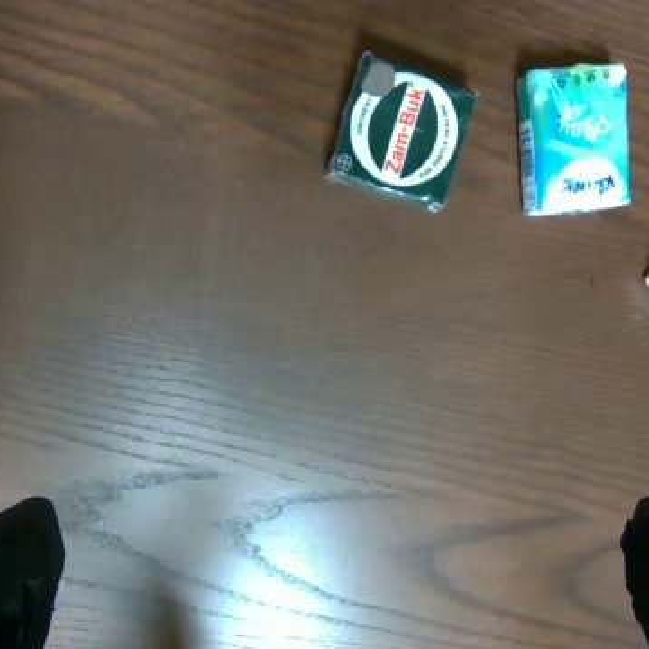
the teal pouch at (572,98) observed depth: 0.298 metres
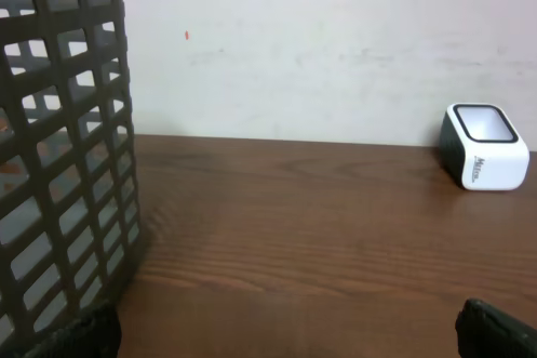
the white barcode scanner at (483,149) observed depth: 0.457 metres
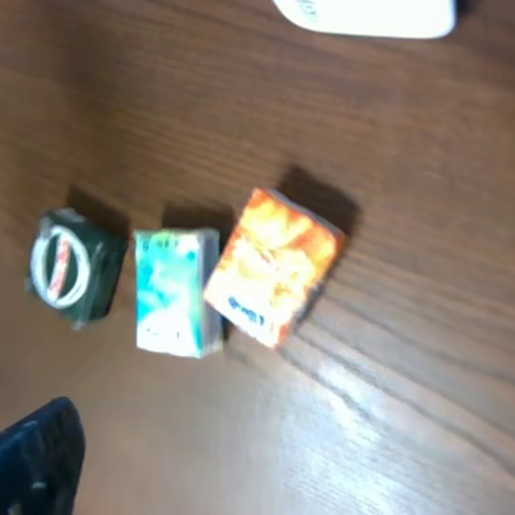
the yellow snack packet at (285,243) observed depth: 0.244 metres
